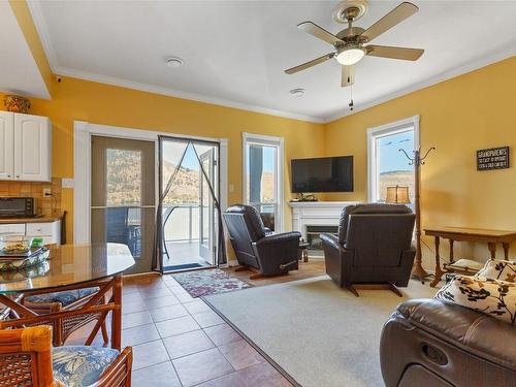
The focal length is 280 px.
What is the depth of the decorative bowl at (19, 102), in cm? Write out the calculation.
Edges: (4, 101), (30, 106)
True span ≈ 30.8 cm
Span in pixels = √((30 − 4)² + (106 − 101)²) = 26 px
Depth = focal length × true span ÷ span in pixels = 280 × 30.8 ÷ 26 = 331.7 cm
